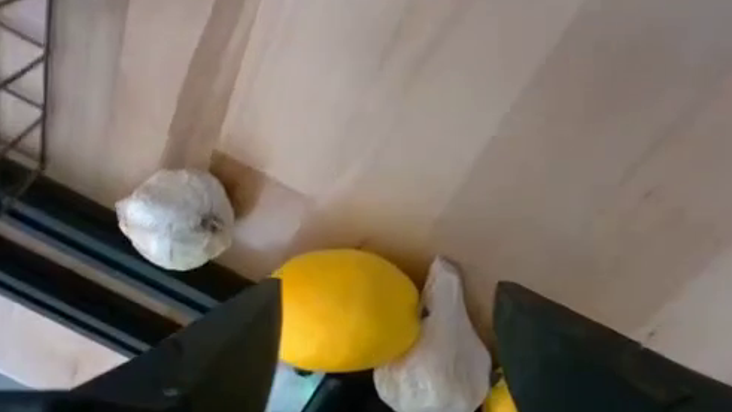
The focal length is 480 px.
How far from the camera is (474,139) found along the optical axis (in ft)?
0.579

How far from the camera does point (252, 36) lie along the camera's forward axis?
6.71 inches

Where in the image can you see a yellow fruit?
(346,309)

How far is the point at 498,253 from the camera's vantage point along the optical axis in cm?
19.8

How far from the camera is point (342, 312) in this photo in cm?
17.3

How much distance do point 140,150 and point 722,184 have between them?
22.0cm

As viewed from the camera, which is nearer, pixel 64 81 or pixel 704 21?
pixel 704 21

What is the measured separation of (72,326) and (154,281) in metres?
0.067

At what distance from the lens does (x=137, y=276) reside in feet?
0.704

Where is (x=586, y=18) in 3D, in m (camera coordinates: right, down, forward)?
(0.067, -0.057, 0.151)

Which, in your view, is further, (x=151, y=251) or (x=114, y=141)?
(x=114, y=141)

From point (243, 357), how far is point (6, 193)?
19.4 cm

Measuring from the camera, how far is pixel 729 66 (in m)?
0.152

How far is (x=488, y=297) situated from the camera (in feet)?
0.690

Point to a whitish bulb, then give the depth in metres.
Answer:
(442, 356), 0.189 metres

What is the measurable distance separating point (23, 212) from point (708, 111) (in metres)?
0.269

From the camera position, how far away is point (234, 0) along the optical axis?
0.165 m

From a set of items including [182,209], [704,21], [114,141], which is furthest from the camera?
[114,141]

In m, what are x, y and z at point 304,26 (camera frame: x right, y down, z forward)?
(-0.021, -0.061, 0.166)
